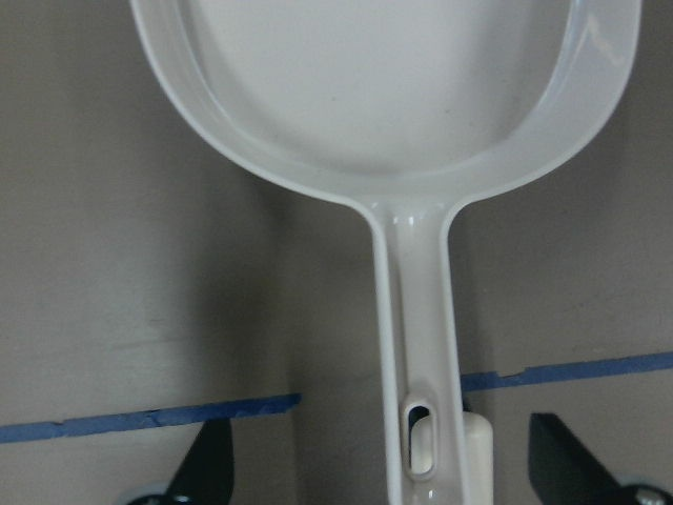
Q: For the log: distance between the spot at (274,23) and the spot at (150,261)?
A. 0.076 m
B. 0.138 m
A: B.
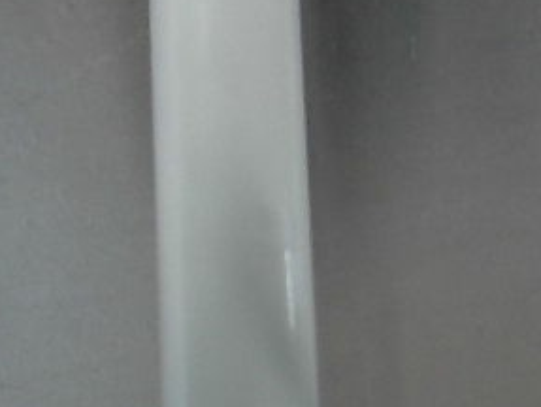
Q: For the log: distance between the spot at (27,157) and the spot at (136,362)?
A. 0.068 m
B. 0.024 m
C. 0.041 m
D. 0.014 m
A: A.
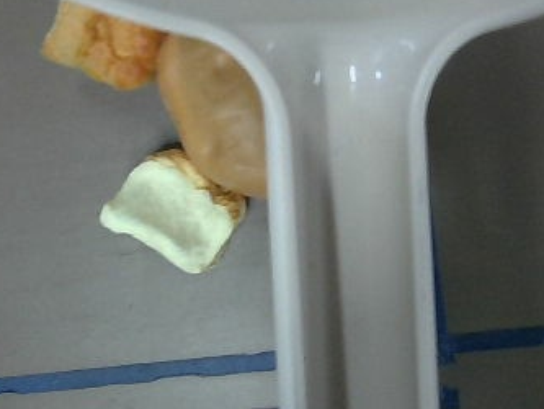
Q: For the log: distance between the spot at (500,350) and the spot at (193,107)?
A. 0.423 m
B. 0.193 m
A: B.
